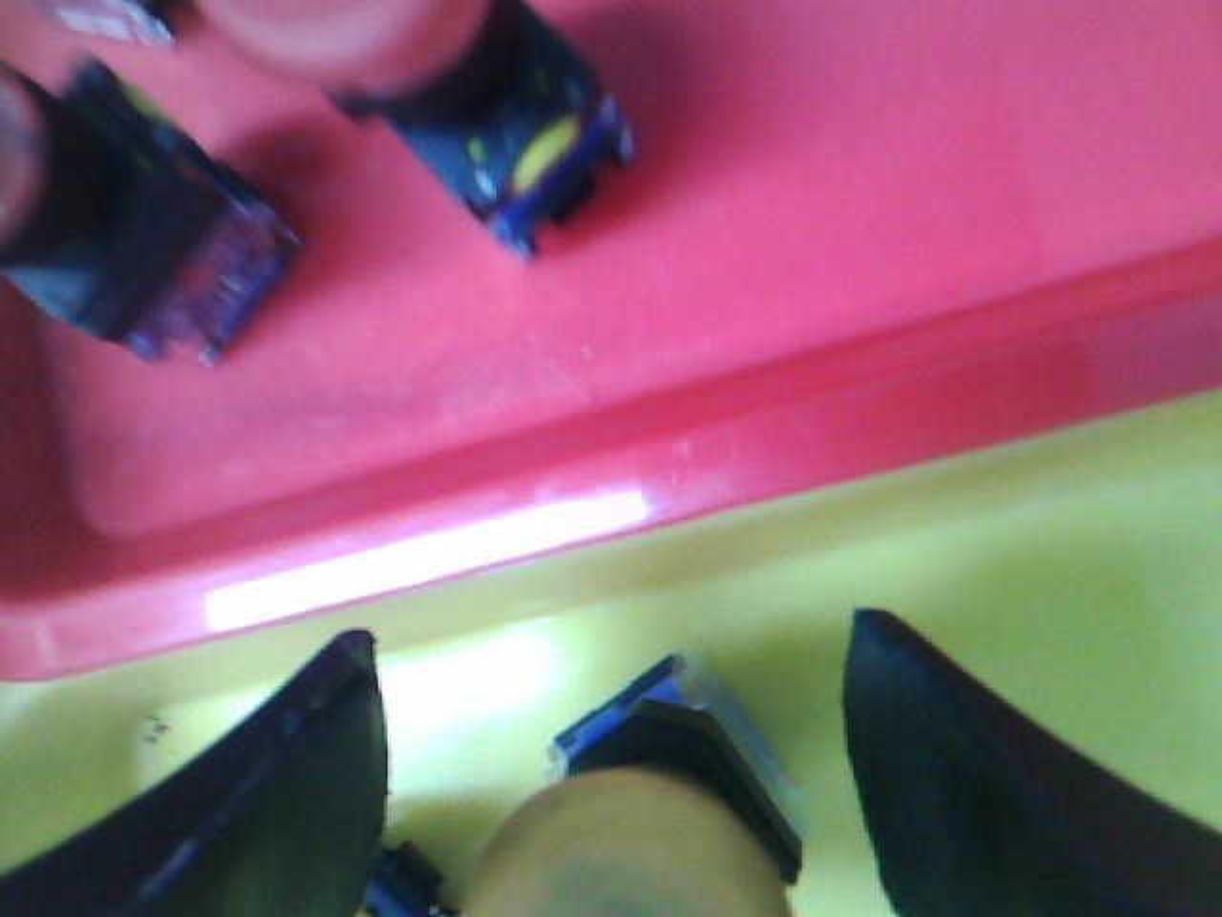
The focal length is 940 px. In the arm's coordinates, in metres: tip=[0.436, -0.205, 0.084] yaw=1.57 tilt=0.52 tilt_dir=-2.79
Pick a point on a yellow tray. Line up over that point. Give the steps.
Yellow tray: at (1058, 558)
Spot straight below the gripper: (691, 645)
Gap right in the image ≈ 0.065 m
Gap up in the image ≈ 0.015 m
Image right, in the arm's axes = (cos(yaw), sin(yaw)) = (cos(1.57), sin(1.57)) = (0.001, 1.000)
Image up, in the arm's axes = (-sin(yaw), cos(yaw)) = (-1.000, 0.001)
Move = gap right · image right + gap up · image up = 0.065 · (0.001, 1.000) + 0.015 · (-1.000, 0.001) = (-0.015, 0.065) m
Target = tip + move = (0.436, -0.205) + (-0.015, 0.065) = (0.421, -0.140) m
Distance to move = √((-0.015)² + 0.065²) = 0.067 m
Lined up already (within 0.02 m)? 0.067 ≥ 0.02, so no
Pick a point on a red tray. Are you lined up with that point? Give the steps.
Red tray: at (905, 230)
Spot straight below the gripper: (691, 645)
Gap right in the image ≈ 0.042 m
Gap up in the image ≈ 0.074 m
Image right, in the arm's axes = (cos(yaw), sin(yaw)) = (cos(1.57), sin(1.57)) = (0.001, 1.000)
Image up, in the arm's axes = (-sin(yaw), cos(yaw)) = (-1.000, 0.001)
Move = gap right · image right + gap up · image up = 0.042 · (0.001, 1.000) + 0.074 · (-1.000, 0.001) = (-0.074, 0.042) m
Target = tip + move = (0.436, -0.205) + (-0.074, 0.042) = (0.362, -0.163) m
Distance to move = √((-0.074)² + 0.042²) = 0.085 m
Lined up (within 0.02 m)? 0.085 ≥ 0.02, so no
